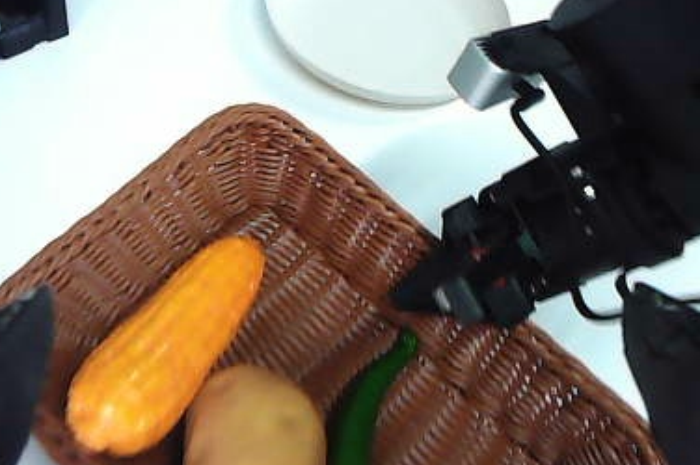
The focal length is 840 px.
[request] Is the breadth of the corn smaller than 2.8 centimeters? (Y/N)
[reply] N
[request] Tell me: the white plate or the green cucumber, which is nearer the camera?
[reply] That would be the green cucumber.
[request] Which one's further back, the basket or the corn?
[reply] It would be the basket.
